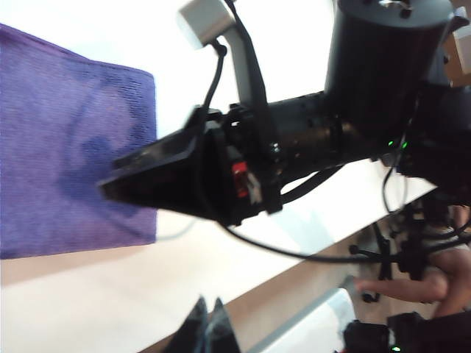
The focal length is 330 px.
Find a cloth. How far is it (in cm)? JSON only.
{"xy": [70, 147], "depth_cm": 24.8}
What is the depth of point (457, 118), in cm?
20.3
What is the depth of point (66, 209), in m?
0.23
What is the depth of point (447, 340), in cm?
42.7
